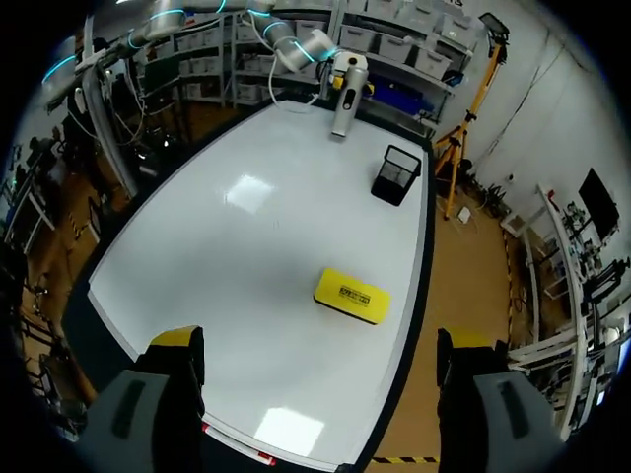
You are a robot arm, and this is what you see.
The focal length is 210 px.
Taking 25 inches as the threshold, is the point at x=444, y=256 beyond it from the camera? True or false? True.
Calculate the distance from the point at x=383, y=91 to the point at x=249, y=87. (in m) Roughly 1.548 meters.
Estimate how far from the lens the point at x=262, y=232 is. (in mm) Roughly 350 millimeters.
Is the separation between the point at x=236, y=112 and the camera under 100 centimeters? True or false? False.
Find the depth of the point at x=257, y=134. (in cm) Roughly 51.4 centimeters.
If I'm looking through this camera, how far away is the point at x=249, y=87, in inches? Roughly 73.5 inches.
